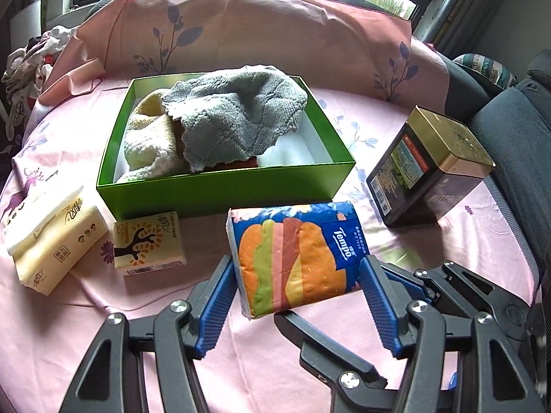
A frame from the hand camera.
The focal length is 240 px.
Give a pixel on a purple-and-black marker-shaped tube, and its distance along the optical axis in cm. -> Not in the image
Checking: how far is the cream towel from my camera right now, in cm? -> 16.9 cm
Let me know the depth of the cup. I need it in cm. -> Not visible
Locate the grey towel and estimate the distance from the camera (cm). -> (x=236, y=121), 20.8 cm
